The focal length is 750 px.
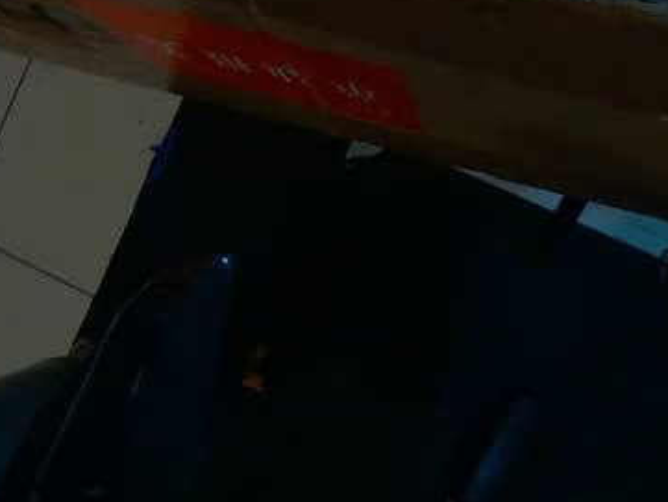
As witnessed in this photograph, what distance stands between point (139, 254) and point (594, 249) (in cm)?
43.1

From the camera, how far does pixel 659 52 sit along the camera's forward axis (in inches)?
3.33

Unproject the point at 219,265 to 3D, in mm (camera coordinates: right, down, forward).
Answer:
(-14, 2, 97)

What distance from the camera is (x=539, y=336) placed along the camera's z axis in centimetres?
65.7

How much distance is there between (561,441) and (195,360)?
2.052 ft

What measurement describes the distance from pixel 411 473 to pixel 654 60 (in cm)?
63.1

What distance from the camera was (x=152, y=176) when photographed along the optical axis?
2.459ft

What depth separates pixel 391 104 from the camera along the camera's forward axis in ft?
0.656

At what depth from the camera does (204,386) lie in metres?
0.090

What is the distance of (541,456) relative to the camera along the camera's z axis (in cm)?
65.6

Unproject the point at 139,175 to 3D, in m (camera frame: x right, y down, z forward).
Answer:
(-0.197, -0.079, 0.771)

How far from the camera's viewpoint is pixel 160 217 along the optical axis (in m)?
0.744

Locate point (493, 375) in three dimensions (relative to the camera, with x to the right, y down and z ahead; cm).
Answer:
(14.2, 10.9, 66.7)

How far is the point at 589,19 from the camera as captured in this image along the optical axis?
82mm

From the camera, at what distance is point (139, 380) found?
75 mm

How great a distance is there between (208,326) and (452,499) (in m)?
0.628

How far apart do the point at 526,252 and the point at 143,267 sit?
0.370 m
